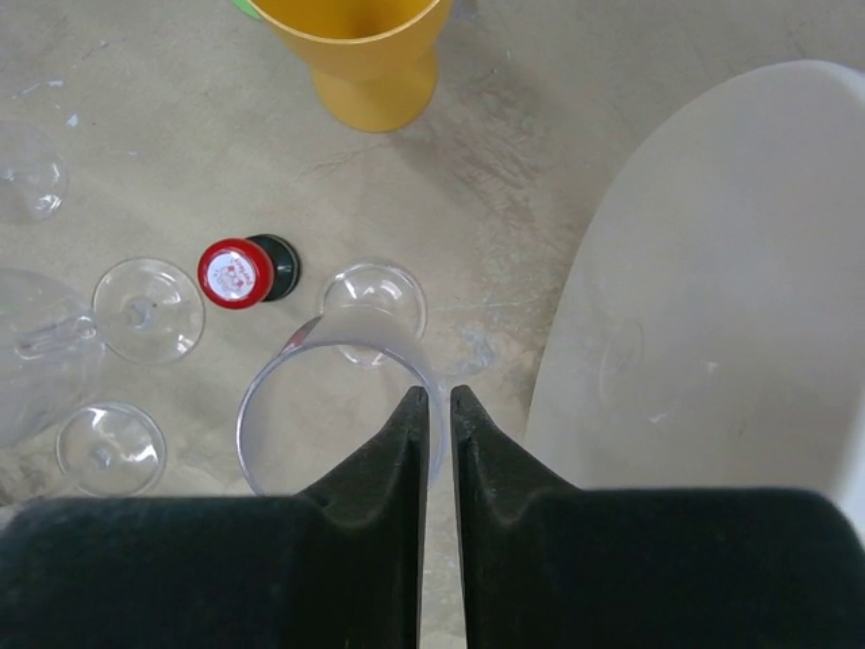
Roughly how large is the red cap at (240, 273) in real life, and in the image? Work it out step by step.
Physical size ≈ 3.6 cm
Edges: (198, 273), (273, 273)
Size in pixels = 273 - 198 = 75 px
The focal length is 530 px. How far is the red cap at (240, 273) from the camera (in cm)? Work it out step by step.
Depth = focal length × physical size / size in pixels = 530 × 3.6 / 75 = 25.4 cm
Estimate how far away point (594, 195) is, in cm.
33.8
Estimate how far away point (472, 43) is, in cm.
31.8
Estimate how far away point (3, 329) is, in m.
0.21
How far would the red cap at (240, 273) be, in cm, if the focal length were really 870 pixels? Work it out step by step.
Depth = focal length × physical size / size in pixels = 870 × 3.6 / 75 = 41.8 cm
